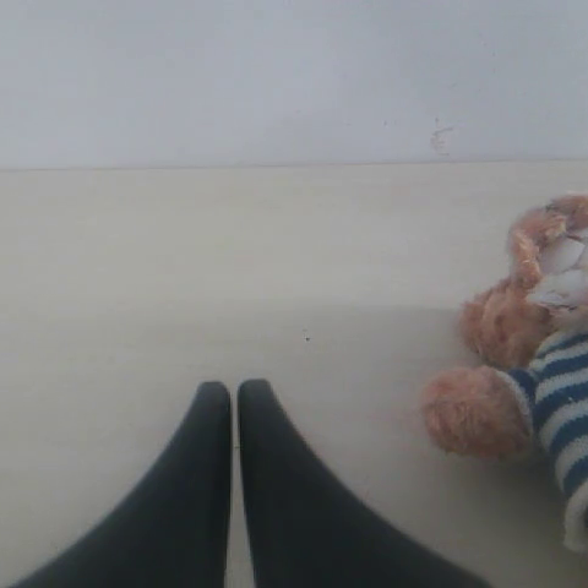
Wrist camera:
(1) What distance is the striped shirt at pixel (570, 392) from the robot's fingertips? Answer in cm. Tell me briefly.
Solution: Approximately 22.3 centimeters.
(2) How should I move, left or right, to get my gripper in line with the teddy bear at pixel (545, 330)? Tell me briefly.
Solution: Pretty sure it's right.
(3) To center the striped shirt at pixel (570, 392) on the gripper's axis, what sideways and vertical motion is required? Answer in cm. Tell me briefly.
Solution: It's 15.3 centimeters to the right and 8.0 centimeters down.
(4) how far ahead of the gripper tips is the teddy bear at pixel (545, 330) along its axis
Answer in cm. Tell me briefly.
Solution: 19.1 centimeters more.
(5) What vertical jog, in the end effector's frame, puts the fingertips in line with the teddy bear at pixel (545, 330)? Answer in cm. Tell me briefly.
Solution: Move 7.3 centimeters down.
